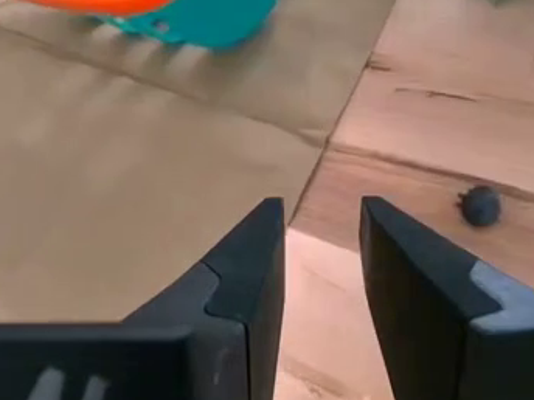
> width check, the small dark blue berry vs 0.03 m: is it wider
Yes or no?
no
